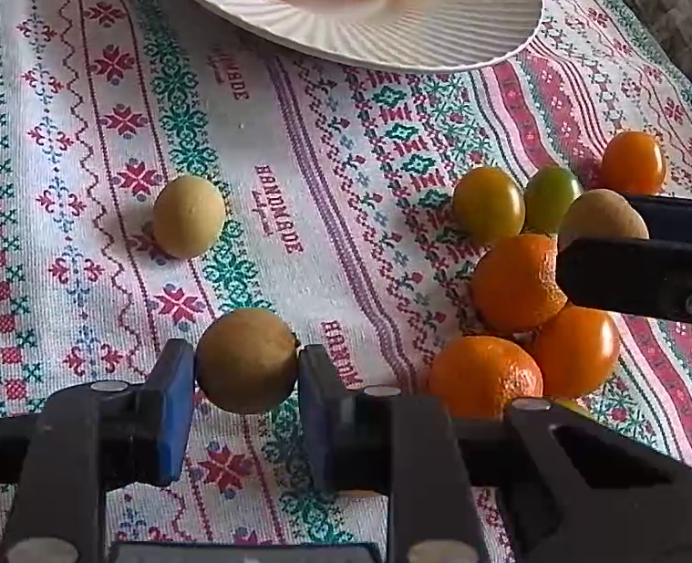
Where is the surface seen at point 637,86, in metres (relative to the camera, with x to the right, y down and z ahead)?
(0.175, -0.108, 0.361)

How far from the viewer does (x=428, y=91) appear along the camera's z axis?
302mm

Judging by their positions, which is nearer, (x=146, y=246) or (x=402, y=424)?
(x=402, y=424)

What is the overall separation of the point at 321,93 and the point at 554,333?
13.8 cm

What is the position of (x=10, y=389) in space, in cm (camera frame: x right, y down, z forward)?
(-9.8, 3.4, 18.2)

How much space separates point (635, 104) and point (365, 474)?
0.324 m

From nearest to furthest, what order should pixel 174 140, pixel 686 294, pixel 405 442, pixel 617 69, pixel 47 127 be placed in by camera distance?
1. pixel 405 442
2. pixel 686 294
3. pixel 47 127
4. pixel 174 140
5. pixel 617 69

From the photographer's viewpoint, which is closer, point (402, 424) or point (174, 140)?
point (402, 424)

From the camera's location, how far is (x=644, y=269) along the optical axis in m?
0.144

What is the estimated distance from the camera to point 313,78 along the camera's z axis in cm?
28.3

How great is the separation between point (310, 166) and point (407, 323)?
0.075 m

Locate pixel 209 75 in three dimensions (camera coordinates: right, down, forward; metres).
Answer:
(-0.055, -0.084, 0.265)

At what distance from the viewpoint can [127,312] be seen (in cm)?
20.7

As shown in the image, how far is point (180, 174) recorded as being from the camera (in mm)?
248

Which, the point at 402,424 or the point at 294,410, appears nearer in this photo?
the point at 402,424

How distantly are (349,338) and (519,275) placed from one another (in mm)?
64

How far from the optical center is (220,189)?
250 mm

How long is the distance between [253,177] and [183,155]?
2.9 centimetres

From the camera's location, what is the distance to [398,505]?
7.9 cm

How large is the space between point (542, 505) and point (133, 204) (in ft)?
0.636

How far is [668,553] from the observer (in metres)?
0.061

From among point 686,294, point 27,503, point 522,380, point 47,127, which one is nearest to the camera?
point 27,503

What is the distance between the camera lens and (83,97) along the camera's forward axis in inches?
9.84
